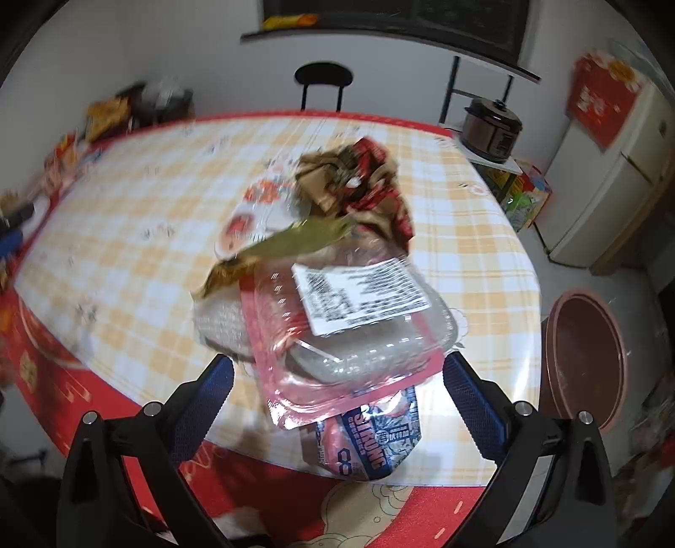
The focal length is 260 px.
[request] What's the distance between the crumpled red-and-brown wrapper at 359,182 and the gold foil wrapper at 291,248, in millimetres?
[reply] Approximately 121 mm.
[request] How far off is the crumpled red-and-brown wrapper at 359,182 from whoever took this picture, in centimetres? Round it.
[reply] Depth: 24 cm.
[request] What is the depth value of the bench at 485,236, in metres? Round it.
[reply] About 0.28 m from the camera.
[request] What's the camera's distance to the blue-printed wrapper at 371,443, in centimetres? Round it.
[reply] 17 cm.
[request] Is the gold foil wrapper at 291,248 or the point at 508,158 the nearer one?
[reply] It looks like the gold foil wrapper at 291,248 is nearer.
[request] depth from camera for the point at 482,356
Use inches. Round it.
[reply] It's 8 in away.
